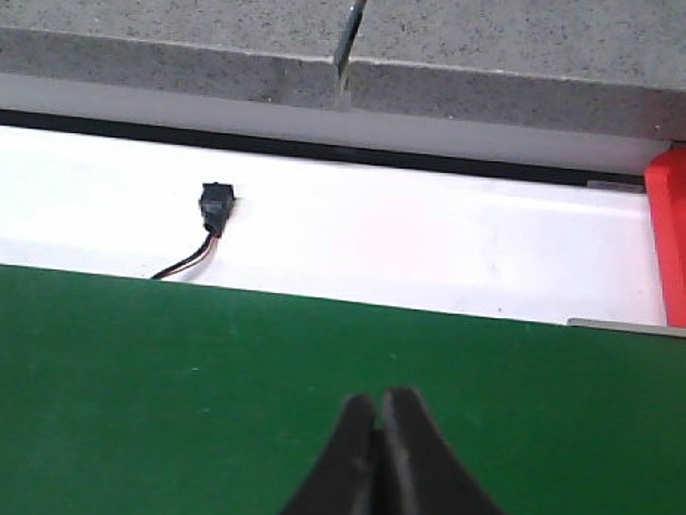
Farther one, pixel x=303, y=252 or pixel x=293, y=514?
A) pixel x=293, y=514 B) pixel x=303, y=252
B
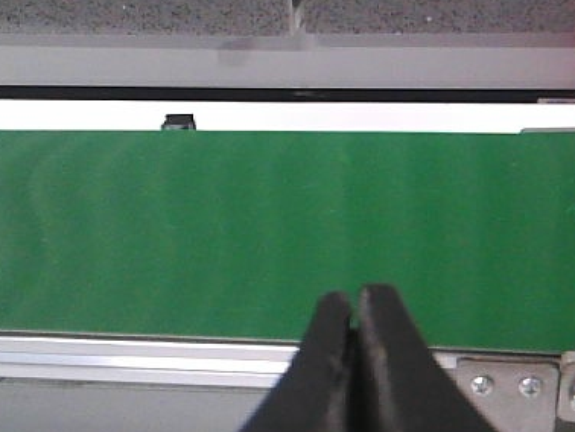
Farther one, pixel x=399, y=9 or pixel x=41, y=245?
A) pixel x=41, y=245 B) pixel x=399, y=9
B
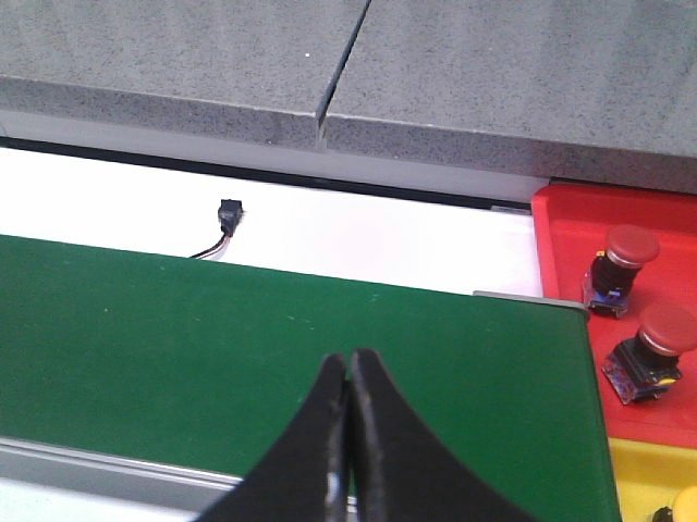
Farther one, the red tray at x=566, y=239 or the yellow tray at x=638, y=479?
A) the red tray B) the yellow tray
A
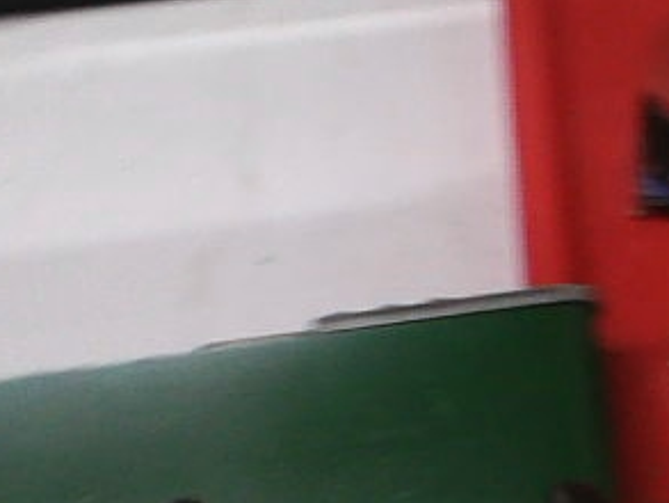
Farther one, pixel x=498, y=254 or pixel x=224, y=433?
A) pixel x=498, y=254 B) pixel x=224, y=433
A
